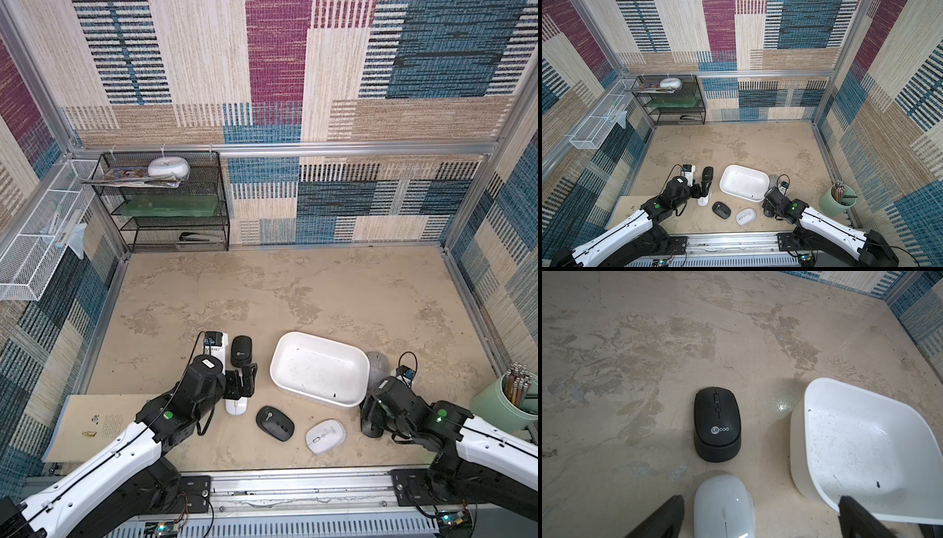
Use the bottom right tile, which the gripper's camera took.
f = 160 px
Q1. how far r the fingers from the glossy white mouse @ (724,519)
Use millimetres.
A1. ~85 mm

